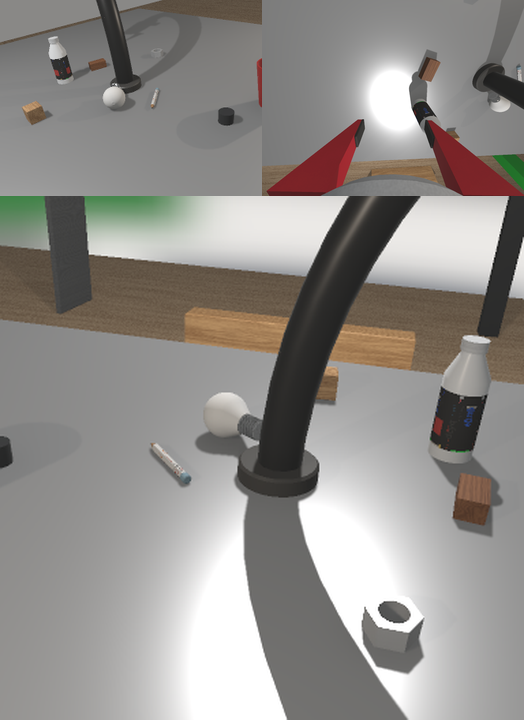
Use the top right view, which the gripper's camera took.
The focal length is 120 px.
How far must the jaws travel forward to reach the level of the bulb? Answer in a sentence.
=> Counting only the direction the gripper points, the bulb is ahead of the jaw tips by 10.6 inches.
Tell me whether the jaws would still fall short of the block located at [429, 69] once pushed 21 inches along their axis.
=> no
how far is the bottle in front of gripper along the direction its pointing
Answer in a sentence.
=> The fingertips would draw even with the bottle after a forward move of 7.8 inches.
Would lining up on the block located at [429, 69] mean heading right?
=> yes
